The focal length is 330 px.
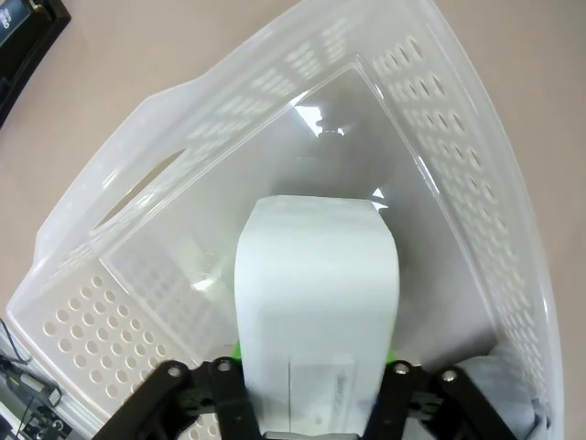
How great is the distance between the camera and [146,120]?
3.26 inches

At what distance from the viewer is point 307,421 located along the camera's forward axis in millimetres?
95

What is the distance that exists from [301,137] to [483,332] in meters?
0.16

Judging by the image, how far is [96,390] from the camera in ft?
0.47

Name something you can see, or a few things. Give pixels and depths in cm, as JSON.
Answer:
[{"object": "box", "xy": [316, 285], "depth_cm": 8.2}, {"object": "basket floor", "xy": [366, 137], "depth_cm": 14.7}]

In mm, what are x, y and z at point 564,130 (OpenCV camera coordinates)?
(147, -52, 132)

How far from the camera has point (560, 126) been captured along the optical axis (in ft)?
0.43

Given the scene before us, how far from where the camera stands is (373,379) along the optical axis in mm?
90

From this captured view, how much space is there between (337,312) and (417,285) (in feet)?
0.35

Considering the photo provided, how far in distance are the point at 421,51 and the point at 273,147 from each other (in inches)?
3.49

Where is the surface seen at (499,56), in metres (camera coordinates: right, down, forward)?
(0.100, -0.082, 0.124)

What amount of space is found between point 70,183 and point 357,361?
189mm

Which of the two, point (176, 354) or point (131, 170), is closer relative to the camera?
point (131, 170)

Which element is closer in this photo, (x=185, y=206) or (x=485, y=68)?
(x=485, y=68)

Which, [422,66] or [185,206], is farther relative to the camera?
[185,206]

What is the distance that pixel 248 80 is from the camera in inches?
3.49

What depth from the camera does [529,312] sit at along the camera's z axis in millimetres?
112

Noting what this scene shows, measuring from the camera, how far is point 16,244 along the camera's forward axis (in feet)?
0.65
